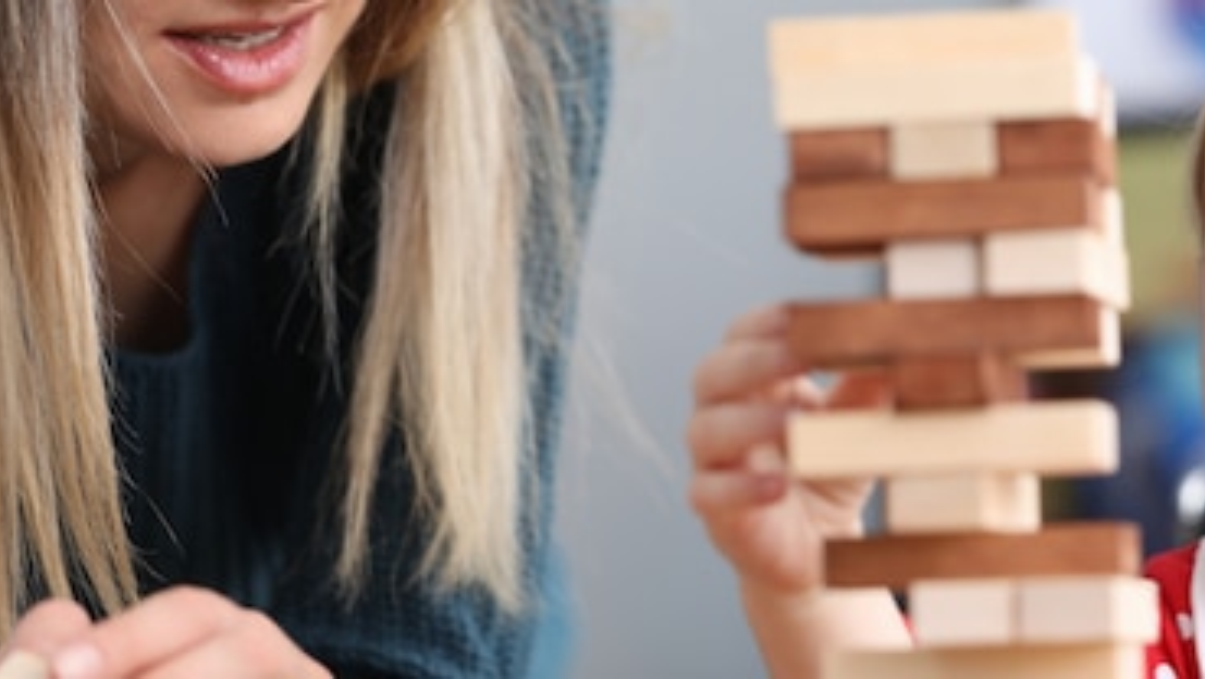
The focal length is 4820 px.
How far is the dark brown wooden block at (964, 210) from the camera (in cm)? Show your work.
Opposite edges: (783, 219), (1101, 204)
Actual size ≈ 7.6 cm
Apparent size = √((1101 − 783)² + (219 − 204)²) = 318 px
Depth = focal length × actual size ÷ apparent size = 4820 × 7.6 ÷ 318 = 115.2 cm
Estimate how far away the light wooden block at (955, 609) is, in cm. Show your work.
Opposite edges: (909, 614), (1016, 609)
Actual size ≈ 2.6 cm
Apparent size = √((1016 − 909)² + (614 − 609)²) = 107 px
Depth = focal length × actual size ÷ apparent size = 4820 × 2.6 ÷ 107 = 117.1 cm
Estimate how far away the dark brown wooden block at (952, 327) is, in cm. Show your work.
Opposite edges: (784, 333), (1117, 331)
Actual size ≈ 8.0 cm
Apparent size = √((1117 − 784)² + (333 − 331)²) = 333 px
Depth = focal length × actual size ÷ apparent size = 4820 × 8.0 ÷ 333 = 115.8 cm
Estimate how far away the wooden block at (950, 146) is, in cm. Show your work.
Opposite edges: (889, 152), (997, 147)
Actual size ≈ 2.6 cm
Apparent size = √((997 − 889)² + (152 − 147)²) = 108 px
Depth = focal length × actual size ÷ apparent size = 4820 × 2.6 ÷ 108 = 116.0 cm
